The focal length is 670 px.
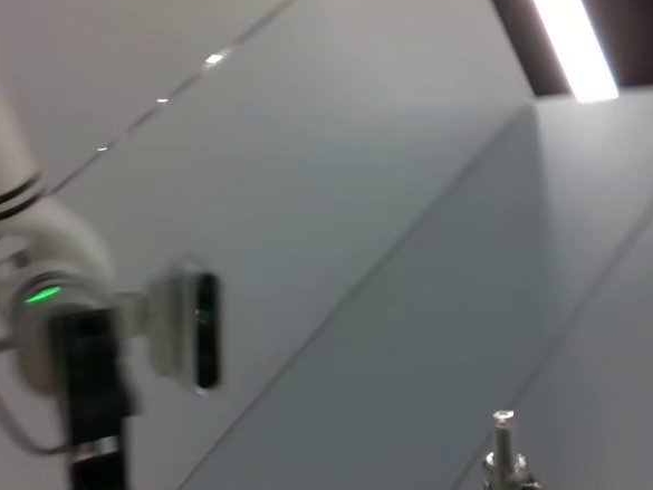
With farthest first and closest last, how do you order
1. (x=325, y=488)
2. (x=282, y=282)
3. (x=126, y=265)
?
1. (x=282, y=282)
2. (x=126, y=265)
3. (x=325, y=488)

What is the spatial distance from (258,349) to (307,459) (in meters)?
0.203

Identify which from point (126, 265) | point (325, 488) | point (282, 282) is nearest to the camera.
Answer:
point (325, 488)

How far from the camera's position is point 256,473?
0.849 m

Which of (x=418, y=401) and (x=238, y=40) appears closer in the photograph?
(x=418, y=401)

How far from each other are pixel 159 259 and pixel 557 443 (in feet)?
1.727

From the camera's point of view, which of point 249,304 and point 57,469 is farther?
point 249,304

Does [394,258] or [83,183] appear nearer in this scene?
[83,183]

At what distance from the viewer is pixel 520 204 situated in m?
0.910

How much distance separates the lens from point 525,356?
714mm

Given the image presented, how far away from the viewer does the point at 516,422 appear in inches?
26.06

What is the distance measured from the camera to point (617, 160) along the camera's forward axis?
0.856m

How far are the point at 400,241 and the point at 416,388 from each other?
30.1 cm

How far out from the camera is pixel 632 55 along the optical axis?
1.969m

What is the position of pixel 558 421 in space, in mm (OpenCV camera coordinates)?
(218, 166, 634)

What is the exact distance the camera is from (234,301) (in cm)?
93.9

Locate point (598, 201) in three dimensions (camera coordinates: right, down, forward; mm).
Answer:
(331, -53, 821)

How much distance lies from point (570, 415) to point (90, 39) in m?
0.668

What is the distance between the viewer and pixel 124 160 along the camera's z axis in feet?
2.769

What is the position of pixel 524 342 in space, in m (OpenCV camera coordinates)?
(0.214, 0.105, 0.730)

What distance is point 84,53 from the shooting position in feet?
2.646

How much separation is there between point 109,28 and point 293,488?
58.4cm

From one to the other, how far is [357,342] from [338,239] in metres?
0.175
